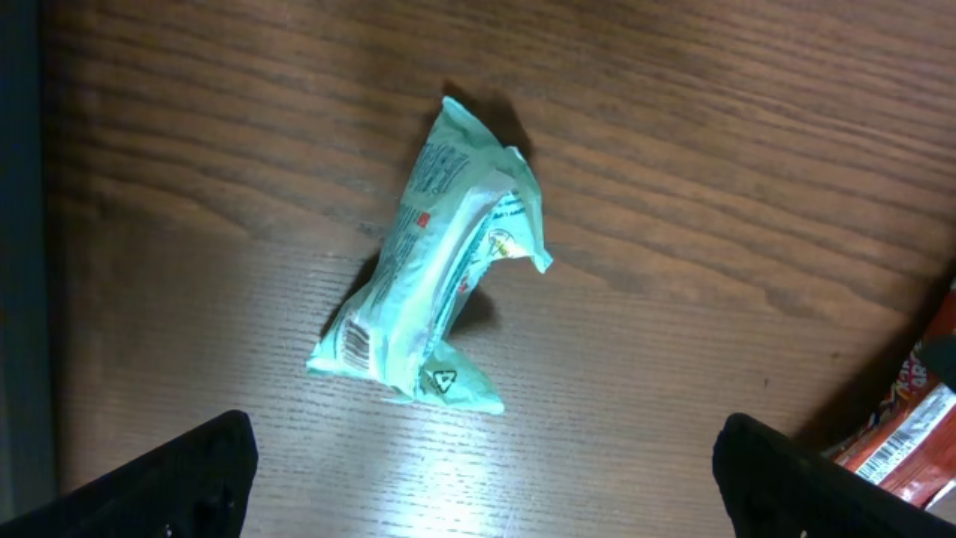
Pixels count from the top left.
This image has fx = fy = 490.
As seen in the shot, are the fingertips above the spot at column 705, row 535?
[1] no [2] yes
2

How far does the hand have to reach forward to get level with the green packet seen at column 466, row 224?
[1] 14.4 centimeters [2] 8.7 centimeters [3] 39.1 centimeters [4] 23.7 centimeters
2

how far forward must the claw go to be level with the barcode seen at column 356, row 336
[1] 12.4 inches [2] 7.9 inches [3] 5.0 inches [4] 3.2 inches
4

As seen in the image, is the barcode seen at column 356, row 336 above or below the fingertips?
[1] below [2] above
2

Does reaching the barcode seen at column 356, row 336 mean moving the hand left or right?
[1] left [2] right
1

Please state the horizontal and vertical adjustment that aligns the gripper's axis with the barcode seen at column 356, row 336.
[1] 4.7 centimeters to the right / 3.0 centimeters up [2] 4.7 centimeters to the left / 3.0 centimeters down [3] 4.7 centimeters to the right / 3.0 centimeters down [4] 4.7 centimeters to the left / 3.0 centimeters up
2

